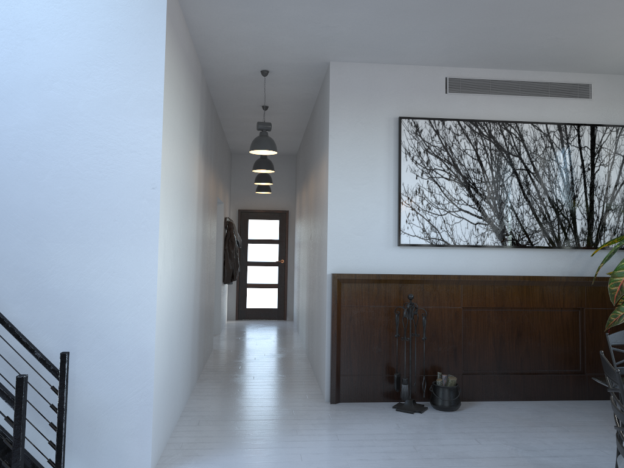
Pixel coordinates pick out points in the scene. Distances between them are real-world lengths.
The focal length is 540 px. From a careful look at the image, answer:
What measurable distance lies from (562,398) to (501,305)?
43.1 inches

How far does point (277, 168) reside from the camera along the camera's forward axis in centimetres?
1097

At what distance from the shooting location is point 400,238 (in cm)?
527

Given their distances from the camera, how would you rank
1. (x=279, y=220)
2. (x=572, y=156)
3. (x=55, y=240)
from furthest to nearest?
(x=279, y=220) → (x=572, y=156) → (x=55, y=240)

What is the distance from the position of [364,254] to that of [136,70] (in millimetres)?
2735

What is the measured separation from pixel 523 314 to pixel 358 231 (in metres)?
1.86

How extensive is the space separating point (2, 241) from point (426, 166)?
3.69 meters

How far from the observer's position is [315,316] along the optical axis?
626 centimetres

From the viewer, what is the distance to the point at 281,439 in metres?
4.13

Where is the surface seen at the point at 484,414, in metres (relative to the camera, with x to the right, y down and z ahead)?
(1.54, 1.81, 4.83)

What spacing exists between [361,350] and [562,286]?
211cm

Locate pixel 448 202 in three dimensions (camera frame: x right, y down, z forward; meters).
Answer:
(1.35, -0.10, 5.34)

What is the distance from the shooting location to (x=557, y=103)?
5.54m

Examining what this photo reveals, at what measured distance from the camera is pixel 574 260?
17.9 ft

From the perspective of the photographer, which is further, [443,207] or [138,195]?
[443,207]

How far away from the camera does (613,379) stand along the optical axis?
2571 millimetres

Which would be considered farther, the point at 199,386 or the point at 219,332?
the point at 219,332

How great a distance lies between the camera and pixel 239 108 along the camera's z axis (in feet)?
23.7

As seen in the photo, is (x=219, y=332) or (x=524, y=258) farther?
(x=219, y=332)

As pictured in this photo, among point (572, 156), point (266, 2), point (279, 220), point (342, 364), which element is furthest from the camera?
point (279, 220)

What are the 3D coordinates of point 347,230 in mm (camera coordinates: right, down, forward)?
(342, 172, 5263)

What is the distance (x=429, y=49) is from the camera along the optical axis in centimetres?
499

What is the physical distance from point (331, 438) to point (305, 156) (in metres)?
4.93
